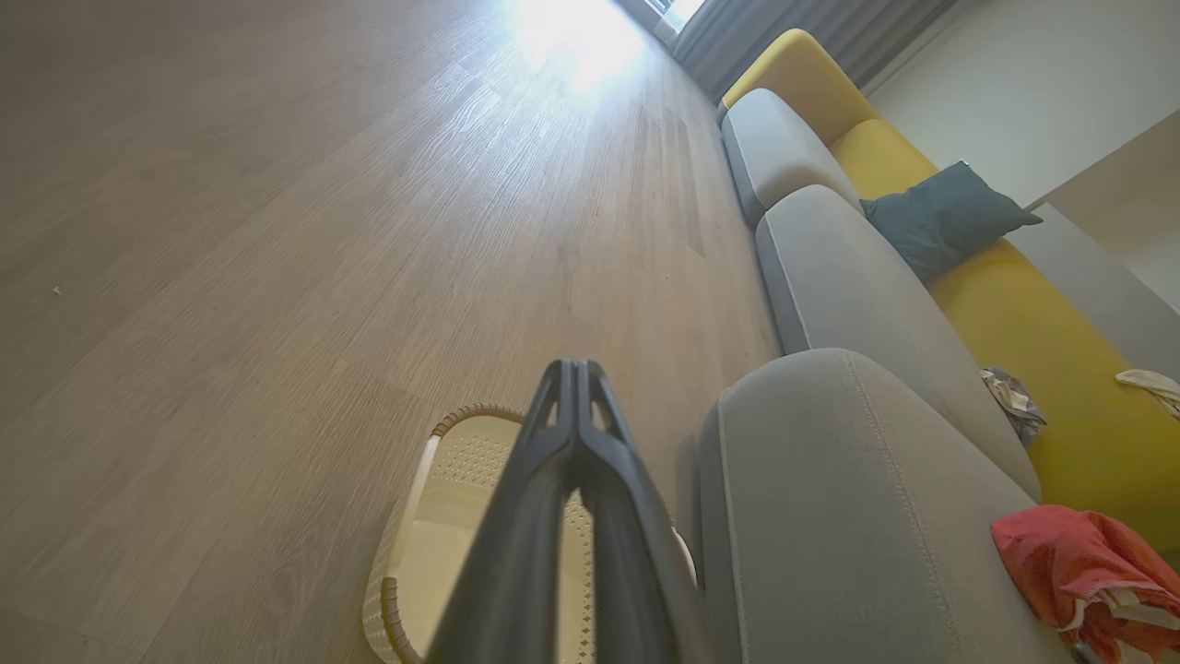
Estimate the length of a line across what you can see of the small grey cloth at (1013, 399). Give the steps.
True size ≈ 18.8 cm
Endpoints: (994, 367), (1036, 435)
Size in pixels = √((1036 − 994)² + (435 − 367)²) = 80 px
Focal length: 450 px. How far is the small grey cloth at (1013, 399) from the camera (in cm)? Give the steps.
Depth = focal length × true size / size in pixels = 450 × 18.8 / 80 = 105.8 cm
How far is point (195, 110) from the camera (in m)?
0.577
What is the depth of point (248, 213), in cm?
54.8
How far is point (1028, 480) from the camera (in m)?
0.966
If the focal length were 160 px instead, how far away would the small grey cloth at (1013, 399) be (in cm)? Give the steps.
Depth = focal length × true size / size in pixels = 160 × 18.8 / 80 = 37.6 cm
